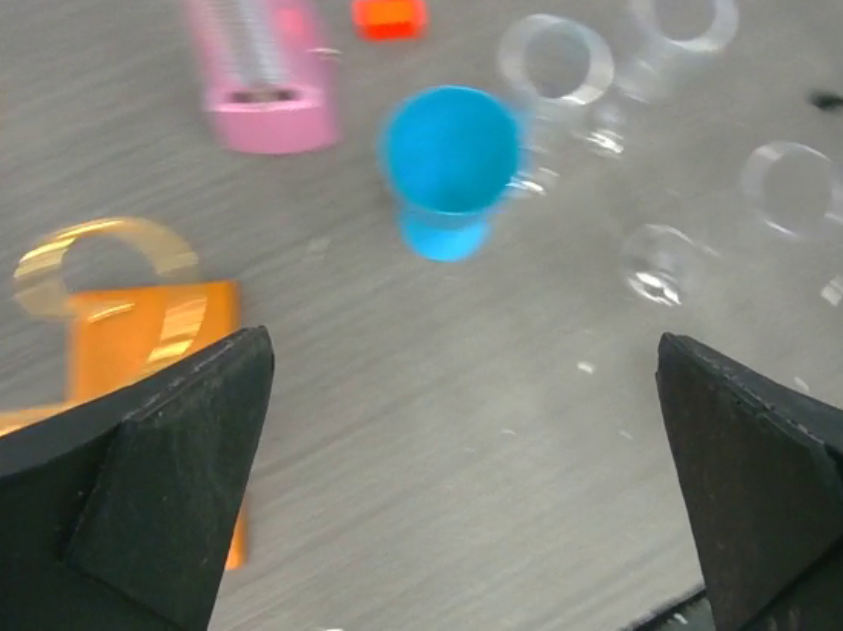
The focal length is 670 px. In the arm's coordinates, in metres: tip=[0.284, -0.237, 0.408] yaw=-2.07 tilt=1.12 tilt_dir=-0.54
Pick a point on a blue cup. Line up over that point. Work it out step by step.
Blue cup: pixel (449, 143)
Going straight down, the gripper lands at: (426, 408)
Error right in the image ~ 0.008 m
Error up in the image ~ 0.169 m
Image right, in the arm's axes = (cos(yaw), sin(yaw)) = (cos(-2.07), sin(-2.07)) = (-0.479, -0.878)
Image up, in the arm's axes = (-sin(yaw), cos(yaw)) = (0.878, -0.479)
Move = error right * image right + error up * image up = 0.008 * (-0.479, -0.878) + 0.169 * (0.878, -0.479) = (0.145, -0.088) m
New position = tip + move = (0.284, -0.237) + (0.145, -0.088) = (0.429, -0.325) m
Distance to move = sqrt(0.145**2 + (-0.088)**2) = 0.170 m
Already lined up (within 0.02 m)? 0.170 >= 0.02, so no
